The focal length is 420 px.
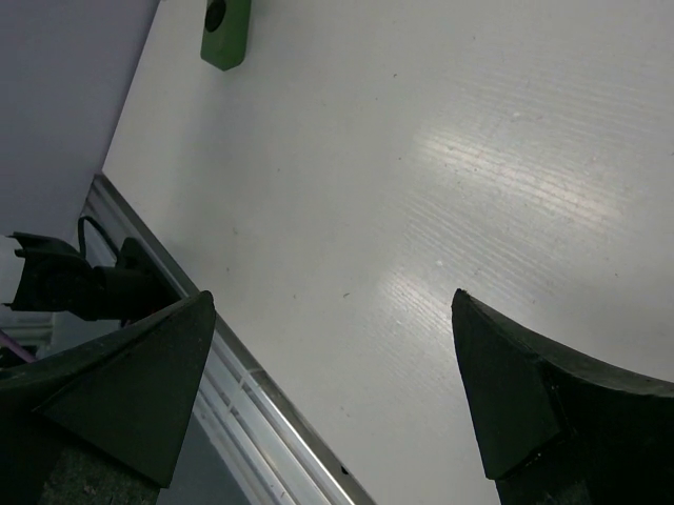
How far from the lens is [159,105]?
0.577 metres

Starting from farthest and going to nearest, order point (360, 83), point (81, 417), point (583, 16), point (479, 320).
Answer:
1. point (360, 83)
2. point (583, 16)
3. point (479, 320)
4. point (81, 417)

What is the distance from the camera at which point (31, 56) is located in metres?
0.562

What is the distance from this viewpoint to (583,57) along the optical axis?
0.241m

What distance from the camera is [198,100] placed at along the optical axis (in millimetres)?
511

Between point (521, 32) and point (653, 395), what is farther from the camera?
point (521, 32)

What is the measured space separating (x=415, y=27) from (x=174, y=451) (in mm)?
324

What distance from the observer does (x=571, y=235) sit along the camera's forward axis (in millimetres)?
235

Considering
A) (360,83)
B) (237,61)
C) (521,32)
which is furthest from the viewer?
(237,61)

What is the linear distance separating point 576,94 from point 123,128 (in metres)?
0.640

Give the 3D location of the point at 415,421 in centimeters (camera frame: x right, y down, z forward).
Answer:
(4.8, 11.7, 28.1)

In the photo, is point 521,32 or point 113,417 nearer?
point 113,417

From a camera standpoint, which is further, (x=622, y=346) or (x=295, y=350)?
(x=295, y=350)

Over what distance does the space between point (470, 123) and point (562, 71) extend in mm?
61

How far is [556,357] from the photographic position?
8.5 centimetres

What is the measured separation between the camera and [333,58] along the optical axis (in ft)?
1.219

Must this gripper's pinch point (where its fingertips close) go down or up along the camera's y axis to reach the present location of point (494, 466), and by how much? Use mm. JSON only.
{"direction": "down", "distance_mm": 37}

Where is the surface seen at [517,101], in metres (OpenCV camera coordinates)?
(0.110, -0.095, 0.263)

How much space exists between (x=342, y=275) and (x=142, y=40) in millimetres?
560

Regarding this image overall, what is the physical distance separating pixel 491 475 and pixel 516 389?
3.3 centimetres

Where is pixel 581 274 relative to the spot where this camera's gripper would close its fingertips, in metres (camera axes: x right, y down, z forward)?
(0.137, -0.005, 0.080)

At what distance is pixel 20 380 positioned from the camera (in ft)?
0.236

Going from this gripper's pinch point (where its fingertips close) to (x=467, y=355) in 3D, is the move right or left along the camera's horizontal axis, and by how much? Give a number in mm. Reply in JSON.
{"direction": "right", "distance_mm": 43}

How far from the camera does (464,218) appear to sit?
0.906ft

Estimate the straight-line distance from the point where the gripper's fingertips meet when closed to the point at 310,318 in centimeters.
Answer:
20.8

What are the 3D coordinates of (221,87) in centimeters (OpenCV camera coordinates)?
(-14.4, -19.0, 48.1)

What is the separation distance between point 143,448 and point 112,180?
65.5cm
